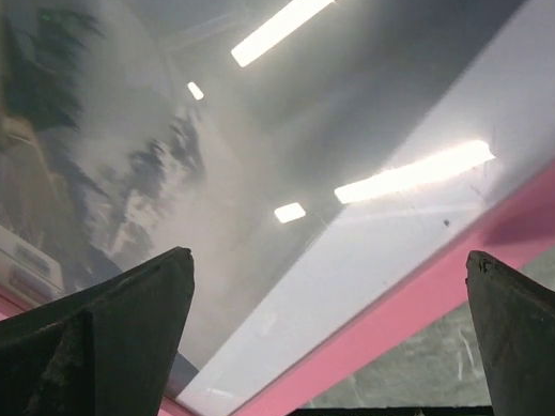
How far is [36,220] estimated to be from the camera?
0.999 feet

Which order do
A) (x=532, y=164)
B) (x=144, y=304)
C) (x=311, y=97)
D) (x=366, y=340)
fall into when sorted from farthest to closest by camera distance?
(x=366, y=340)
(x=311, y=97)
(x=532, y=164)
(x=144, y=304)

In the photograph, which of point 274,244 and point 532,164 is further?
point 274,244

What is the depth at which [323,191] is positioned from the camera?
19.1 centimetres

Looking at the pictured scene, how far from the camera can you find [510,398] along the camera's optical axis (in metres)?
0.101

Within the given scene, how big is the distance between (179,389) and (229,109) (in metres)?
0.279

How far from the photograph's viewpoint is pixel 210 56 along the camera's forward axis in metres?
0.173

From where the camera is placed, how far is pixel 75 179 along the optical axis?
0.259 meters

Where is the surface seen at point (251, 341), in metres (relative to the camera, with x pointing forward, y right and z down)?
(0.292, -0.015, 0.082)

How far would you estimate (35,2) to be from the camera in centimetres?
19.3

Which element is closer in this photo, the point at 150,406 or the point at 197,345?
the point at 150,406

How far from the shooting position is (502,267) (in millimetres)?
114

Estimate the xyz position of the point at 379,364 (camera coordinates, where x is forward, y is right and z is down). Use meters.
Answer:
(0.253, 0.056, 0.086)

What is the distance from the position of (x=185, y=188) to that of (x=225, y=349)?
134 mm

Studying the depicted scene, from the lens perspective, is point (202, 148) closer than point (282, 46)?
No

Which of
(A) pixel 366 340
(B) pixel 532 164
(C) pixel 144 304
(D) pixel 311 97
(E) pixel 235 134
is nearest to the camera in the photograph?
(C) pixel 144 304

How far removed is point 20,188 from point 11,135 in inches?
1.65

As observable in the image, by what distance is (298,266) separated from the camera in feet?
0.749

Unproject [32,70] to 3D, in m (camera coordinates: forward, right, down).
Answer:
(0.219, -0.106, -0.061)

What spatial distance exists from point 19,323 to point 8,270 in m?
0.315

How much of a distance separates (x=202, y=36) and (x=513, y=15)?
4.11 inches

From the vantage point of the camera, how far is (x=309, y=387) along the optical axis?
0.273 m

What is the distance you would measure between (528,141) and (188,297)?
0.119m
